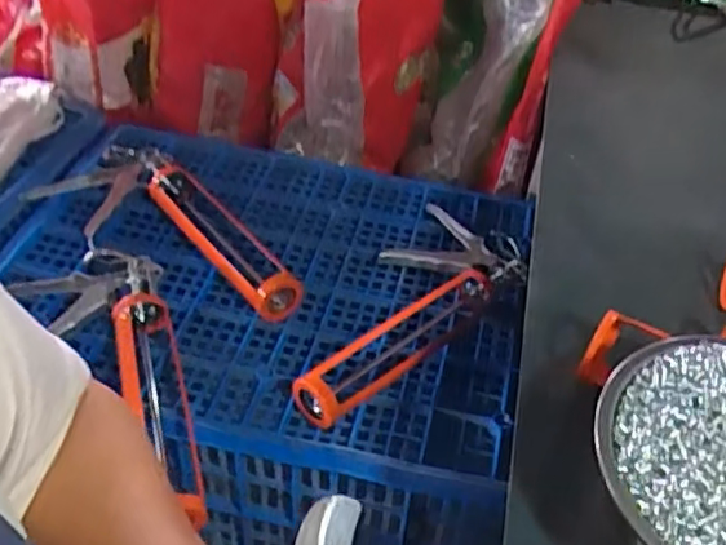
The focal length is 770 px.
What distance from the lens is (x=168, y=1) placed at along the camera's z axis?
3.509 feet

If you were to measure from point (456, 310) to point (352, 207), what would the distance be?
0.762 ft

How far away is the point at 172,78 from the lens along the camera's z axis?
112.7 centimetres

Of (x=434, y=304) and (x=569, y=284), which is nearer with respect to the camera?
(x=569, y=284)

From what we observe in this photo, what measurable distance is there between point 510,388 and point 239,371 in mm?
280

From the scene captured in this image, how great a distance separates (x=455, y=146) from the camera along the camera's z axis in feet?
3.606

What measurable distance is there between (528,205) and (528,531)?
0.624 metres

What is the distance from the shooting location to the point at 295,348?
83.0 centimetres

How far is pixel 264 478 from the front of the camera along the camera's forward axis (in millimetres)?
760

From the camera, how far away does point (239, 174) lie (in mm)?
1040

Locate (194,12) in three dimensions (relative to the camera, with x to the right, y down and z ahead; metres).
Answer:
(-0.225, -0.349, 1.085)

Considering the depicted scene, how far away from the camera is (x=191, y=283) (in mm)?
893

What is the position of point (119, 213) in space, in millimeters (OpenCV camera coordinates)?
(-294, -70, 970)

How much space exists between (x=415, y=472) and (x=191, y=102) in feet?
2.210

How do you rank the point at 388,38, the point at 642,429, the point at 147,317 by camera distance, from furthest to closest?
1. the point at 388,38
2. the point at 147,317
3. the point at 642,429

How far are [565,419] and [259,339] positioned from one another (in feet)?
1.352

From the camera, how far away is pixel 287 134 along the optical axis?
45.47 inches

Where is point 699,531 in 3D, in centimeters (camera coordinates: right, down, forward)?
(17.3, 13.3, 37.9)

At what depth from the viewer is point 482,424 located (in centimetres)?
74.5

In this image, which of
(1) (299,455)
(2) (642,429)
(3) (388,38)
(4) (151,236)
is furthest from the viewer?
(3) (388,38)

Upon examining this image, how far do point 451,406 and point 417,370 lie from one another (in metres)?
0.052
